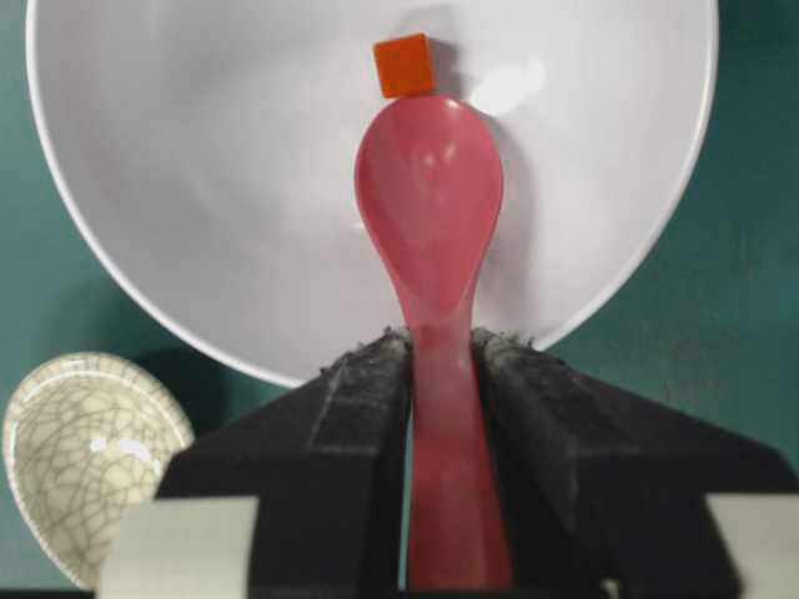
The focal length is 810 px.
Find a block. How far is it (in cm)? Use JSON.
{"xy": [402, 65], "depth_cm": 21.8}
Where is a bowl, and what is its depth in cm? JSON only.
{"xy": [189, 187], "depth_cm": 22.0}
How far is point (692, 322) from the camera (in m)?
0.25
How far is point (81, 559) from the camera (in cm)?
26.8
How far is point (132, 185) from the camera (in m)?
0.21
